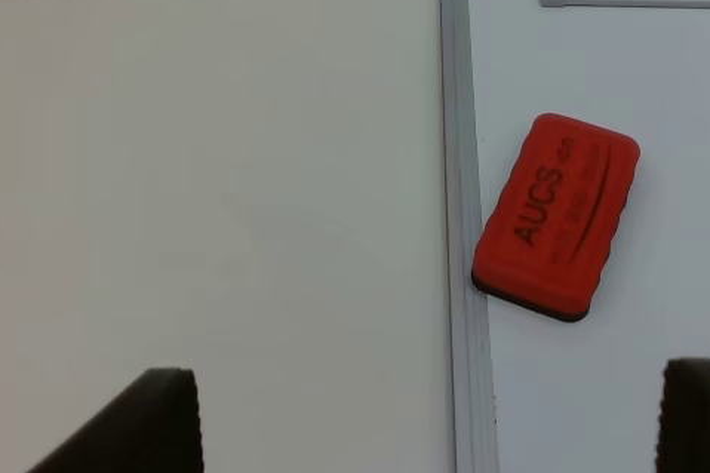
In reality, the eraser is 0.056 meters wide.
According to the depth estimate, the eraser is 0.437 meters from the camera.
